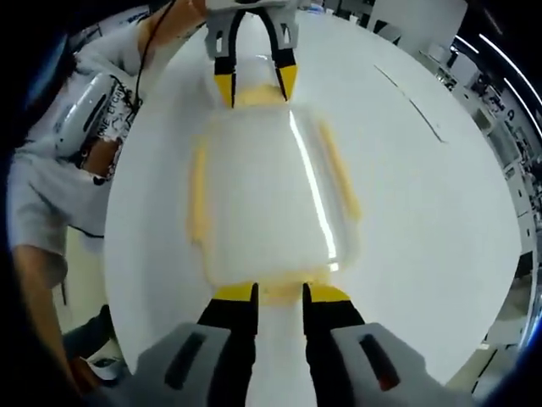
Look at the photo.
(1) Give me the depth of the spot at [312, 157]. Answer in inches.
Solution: 7.3 in
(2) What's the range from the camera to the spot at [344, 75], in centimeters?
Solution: 26.8 cm
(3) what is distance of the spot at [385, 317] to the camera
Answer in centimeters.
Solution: 12.8 cm
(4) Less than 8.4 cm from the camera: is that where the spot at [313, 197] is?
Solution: no
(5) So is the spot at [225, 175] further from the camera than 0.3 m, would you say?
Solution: no
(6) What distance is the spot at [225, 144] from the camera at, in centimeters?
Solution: 18.6 cm
